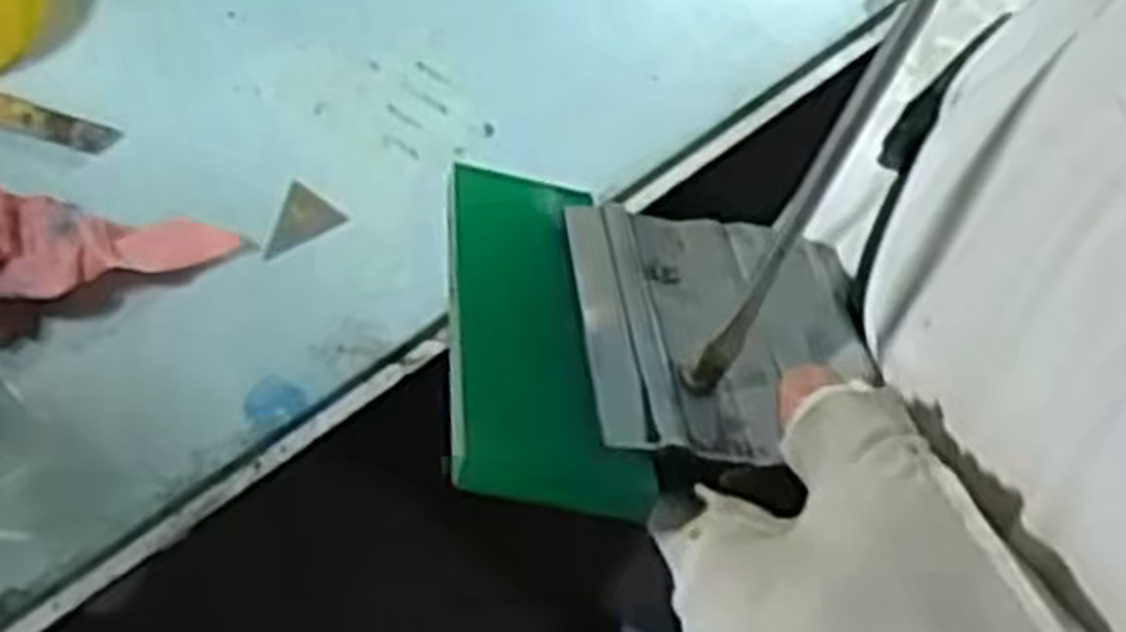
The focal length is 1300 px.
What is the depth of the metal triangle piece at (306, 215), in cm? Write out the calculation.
Opposite edges: (264, 258), (346, 215)
True span ≈ 5.2 cm
Apparent span = √((346 − 264)² + (258 − 215)²) = 93 px
Depth = focal length × true span ÷ apparent span = 1300 × 5.2 ÷ 93 = 72.7 cm
